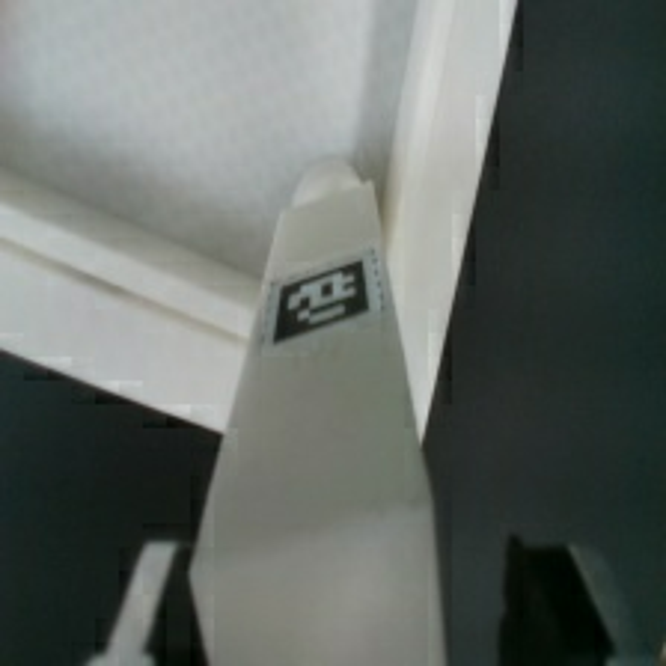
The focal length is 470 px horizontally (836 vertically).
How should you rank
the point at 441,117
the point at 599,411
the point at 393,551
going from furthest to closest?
the point at 599,411
the point at 441,117
the point at 393,551

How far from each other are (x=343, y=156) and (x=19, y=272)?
0.387 feet

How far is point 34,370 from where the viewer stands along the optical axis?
19.4 centimetres

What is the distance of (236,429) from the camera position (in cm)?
8.1

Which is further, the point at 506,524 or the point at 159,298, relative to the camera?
the point at 506,524

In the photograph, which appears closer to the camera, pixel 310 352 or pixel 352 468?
pixel 352 468

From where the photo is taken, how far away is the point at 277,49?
17.8 centimetres

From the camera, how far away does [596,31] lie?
7.52 inches

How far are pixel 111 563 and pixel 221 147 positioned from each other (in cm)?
11.9

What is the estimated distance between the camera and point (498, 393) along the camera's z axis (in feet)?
0.711

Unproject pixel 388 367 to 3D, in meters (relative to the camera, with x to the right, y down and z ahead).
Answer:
(0.009, 0.004, 0.082)

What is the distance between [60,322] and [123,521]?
0.067m

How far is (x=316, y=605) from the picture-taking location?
0.213 ft

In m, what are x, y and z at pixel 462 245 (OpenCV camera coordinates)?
(0.046, -0.017, 0.172)

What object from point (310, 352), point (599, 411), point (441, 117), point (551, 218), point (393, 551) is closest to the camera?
point (393, 551)

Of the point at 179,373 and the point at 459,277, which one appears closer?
the point at 179,373

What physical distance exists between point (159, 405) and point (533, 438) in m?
0.167

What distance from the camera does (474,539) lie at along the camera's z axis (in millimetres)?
230

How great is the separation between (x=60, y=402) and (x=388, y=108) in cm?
15.2

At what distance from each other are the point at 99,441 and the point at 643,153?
0.802 ft

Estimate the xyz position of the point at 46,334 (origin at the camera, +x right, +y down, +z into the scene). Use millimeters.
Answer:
(-103, 1, 167)

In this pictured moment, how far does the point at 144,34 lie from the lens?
17.3cm

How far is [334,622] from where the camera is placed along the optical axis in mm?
65
